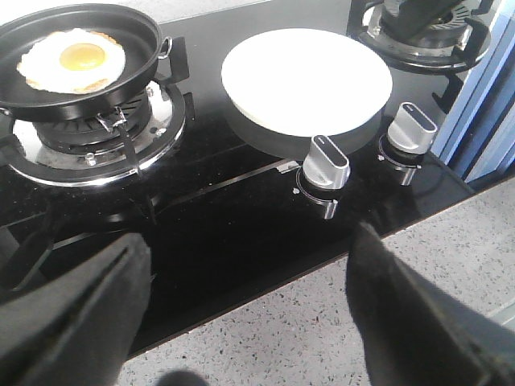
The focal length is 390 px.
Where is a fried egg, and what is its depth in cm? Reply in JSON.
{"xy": [77, 60], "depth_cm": 34.7}
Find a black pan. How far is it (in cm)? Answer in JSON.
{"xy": [138, 34], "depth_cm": 37.8}
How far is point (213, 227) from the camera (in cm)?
32.2
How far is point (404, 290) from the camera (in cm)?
8.5
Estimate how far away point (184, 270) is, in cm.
29.6
